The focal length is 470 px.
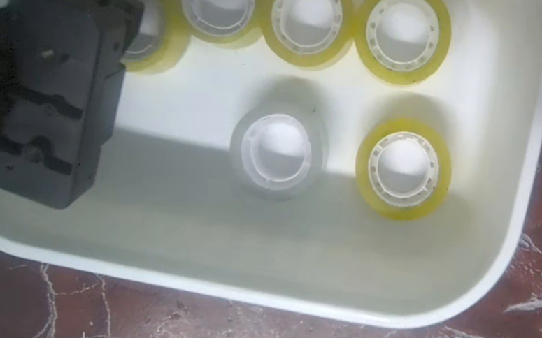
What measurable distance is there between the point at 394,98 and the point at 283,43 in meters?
0.06

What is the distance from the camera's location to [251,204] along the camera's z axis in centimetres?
26.5

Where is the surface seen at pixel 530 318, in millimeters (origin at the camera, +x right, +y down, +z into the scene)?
(143, 78, 237)

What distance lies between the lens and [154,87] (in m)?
0.27

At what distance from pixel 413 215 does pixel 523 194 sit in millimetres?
61

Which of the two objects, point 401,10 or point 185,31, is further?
point 185,31

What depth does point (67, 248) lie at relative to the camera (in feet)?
0.73

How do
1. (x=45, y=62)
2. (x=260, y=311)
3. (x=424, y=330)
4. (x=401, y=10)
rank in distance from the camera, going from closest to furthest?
1. (x=45, y=62)
2. (x=401, y=10)
3. (x=424, y=330)
4. (x=260, y=311)

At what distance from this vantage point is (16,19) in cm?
15.9

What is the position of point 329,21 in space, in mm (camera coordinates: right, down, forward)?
(31, -70, 236)

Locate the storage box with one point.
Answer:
(533,38)

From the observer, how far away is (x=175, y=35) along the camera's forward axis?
252 millimetres

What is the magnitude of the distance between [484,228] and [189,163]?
0.518 ft

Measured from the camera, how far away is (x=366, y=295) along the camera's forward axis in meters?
0.20

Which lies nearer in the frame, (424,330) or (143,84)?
(424,330)

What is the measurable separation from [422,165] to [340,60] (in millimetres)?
67

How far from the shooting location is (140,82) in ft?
0.90

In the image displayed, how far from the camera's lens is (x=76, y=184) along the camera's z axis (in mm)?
176
